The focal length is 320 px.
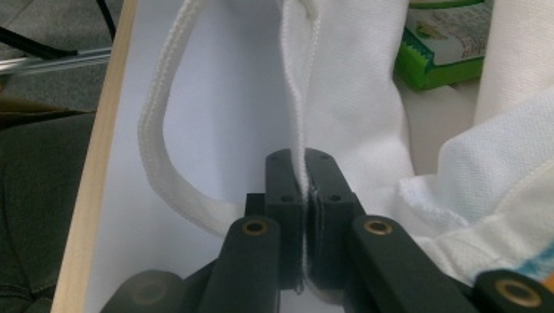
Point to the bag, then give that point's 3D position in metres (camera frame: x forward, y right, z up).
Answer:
(340, 83), at (0.139, 0.027, 0.032)

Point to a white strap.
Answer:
(154, 129)

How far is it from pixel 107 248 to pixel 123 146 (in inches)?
2.51

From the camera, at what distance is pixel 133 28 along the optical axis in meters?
0.263

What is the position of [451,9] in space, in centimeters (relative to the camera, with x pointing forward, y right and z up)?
(21.3, 11.5, 9.7)

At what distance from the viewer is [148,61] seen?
237mm

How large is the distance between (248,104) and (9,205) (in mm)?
240

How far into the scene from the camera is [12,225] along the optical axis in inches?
10.73

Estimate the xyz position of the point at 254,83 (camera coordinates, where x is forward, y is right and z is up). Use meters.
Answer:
(0.222, -0.015, 0.051)

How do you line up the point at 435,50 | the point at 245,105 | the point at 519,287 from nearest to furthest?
the point at 519,287
the point at 435,50
the point at 245,105

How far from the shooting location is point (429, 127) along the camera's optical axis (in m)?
0.174

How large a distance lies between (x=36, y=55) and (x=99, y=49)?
8.54 inches

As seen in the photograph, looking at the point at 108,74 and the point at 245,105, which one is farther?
the point at 108,74

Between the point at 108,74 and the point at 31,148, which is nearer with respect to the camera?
the point at 108,74

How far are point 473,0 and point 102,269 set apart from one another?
282 mm

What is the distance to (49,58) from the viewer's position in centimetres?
116.4

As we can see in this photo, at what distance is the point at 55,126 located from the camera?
1.064ft

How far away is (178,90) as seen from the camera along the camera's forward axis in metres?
0.220

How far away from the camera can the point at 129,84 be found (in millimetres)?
226

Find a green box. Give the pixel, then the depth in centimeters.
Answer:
(445, 40), 18.2 centimeters
